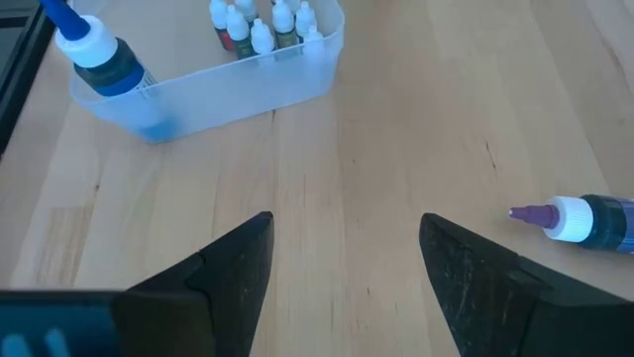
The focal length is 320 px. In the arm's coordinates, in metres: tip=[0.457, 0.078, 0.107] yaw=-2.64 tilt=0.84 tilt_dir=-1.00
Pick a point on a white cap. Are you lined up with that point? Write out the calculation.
White cap: pixel (571, 231)
Going straight down, the gripper lands at: (344, 284)
Error right in the picture ≈ 0.137 m
Error up in the picture ≈ 0.024 m
Picture right, in the arm's axes = (cos(yaw), sin(yaw)) = (cos(-2.64), sin(-2.64)) = (-0.877, -0.481)
Picture up, in the arm's axes = (-sin(yaw), cos(yaw)) = (0.481, -0.877)
Move = error right × picture right + error up × picture up = 0.137 × (-0.877, -0.481) + 0.024 × (0.481, -0.877) = (-0.109, -0.087) m
Target = tip + move = (0.457, 0.078) + (-0.109, -0.087) = (0.348, -0.009) m
Distance to move = √((-0.109)² + (-0.087)²) = 0.139 m
Lined up (within 0.02 m)? 0.139 ≥ 0.02, so no
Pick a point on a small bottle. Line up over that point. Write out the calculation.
Small bottle: pixel (588, 221)
Going straight down, the gripper lands at: (344, 284)
Error right in the picture ≈ 0.145 m
Error up in the picture ≈ 0.029 m
Picture right, in the arm's axes = (cos(yaw), sin(yaw)) = (cos(-2.64), sin(-2.64)) = (-0.877, -0.481)
Picture up, in the arm's axes = (-sin(yaw), cos(yaw)) = (0.481, -0.877)
Move = error right × picture right + error up × picture up = 0.145 × (-0.877, -0.481) + 0.029 × (0.481, -0.877) = (-0.113, -0.095) m
Target = tip + move = (0.457, 0.078) + (-0.113, -0.095) = (0.344, -0.017) m
Distance to move = √((-0.113)² + (-0.095)²) = 0.148 m
Already lined up (within 0.02 m)? 0.148 ≥ 0.02, so no
